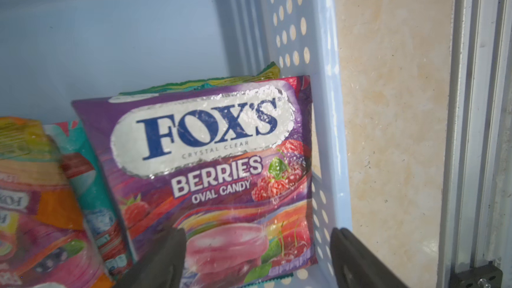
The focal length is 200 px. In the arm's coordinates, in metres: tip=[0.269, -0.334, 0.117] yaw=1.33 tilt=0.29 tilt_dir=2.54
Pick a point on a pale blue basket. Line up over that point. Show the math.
Pale blue basket: at (92, 14)
Spot straight below the gripper: (247, 197)
Error right in the picture ~ -0.111 m
Error up in the picture ~ 0.113 m
Picture right, in the arm's axes = (cos(yaw), sin(yaw)) = (cos(1.33), sin(1.33)) = (0.238, 0.971)
Picture up, in the arm's axes = (-sin(yaw), cos(yaw)) = (-0.971, 0.238)
Move = error right * picture right + error up * picture up = -0.111 * (0.238, 0.971) + 0.113 * (-0.971, 0.238) = (-0.136, -0.081) m
New position = tip + move = (0.269, -0.334) + (-0.136, -0.081) = (0.133, -0.415) m
Length of the move = sqrt((-0.136)**2 + (-0.081)**2) = 0.158 m
Already lined up (within 0.02 m)? 0.158 >= 0.02, so no
